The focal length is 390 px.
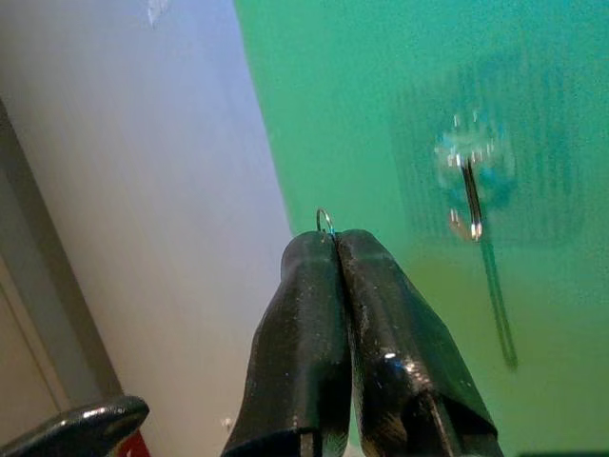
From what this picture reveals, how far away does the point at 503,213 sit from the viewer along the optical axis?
11.7 centimetres

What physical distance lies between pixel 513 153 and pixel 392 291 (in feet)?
0.231

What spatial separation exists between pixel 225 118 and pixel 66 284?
80.2 cm

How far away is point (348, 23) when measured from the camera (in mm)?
137

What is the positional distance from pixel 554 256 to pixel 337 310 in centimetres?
8.0

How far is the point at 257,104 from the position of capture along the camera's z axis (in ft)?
0.636

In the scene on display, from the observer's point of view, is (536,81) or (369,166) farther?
(369,166)

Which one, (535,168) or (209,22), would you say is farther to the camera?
(209,22)

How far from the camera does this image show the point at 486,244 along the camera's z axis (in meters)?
0.123

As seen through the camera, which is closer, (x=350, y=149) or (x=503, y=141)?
(x=503, y=141)

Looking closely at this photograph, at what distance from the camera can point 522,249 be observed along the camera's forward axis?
116 mm

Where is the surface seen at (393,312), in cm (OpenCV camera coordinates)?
(1.4, 1.4, 6.3)

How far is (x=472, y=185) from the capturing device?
122mm

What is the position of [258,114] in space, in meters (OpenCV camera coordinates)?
(-0.024, -0.055, 0.196)

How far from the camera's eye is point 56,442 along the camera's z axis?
16.1 cm

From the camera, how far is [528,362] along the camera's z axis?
0.403 ft

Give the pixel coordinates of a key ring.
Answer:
(328, 221)
